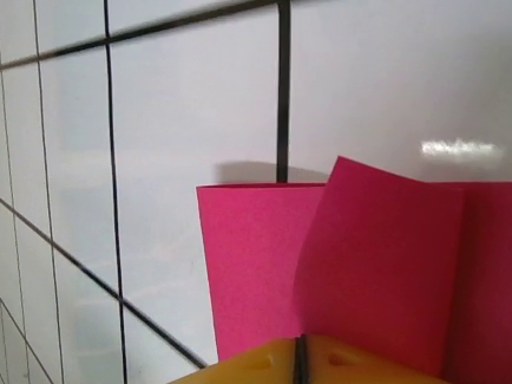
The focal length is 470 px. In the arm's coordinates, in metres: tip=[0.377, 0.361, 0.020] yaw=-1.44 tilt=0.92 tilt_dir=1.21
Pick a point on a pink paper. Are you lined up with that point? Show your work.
Pink paper: at (375, 275)
Where the gripper would land if lowered vertically: (327, 351)
Error right in the image ≈ 0.019 m
Error up in the image ≈ 0.021 m
Image right, in the arm's axes = (cos(yaw), sin(yaw)) = (cos(-1.44), sin(-1.44)) = (0.130, -0.991)
Image up, in the arm's axes = (-sin(yaw), cos(yaw)) = (0.991, 0.130)
Move = error right · image right + error up · image up = 0.019 · (0.130, -0.991) + 0.021 · (0.991, 0.130) = (0.023, -0.016) m
Goal = tip + move = (0.377, 0.361) + (0.023, -0.016) = (0.400, 0.345) m
Distance to move = √(0.023² + (-0.016)²) = 0.028 m
Lined up (within 0.02 m)? 0.028 ≥ 0.02, so no
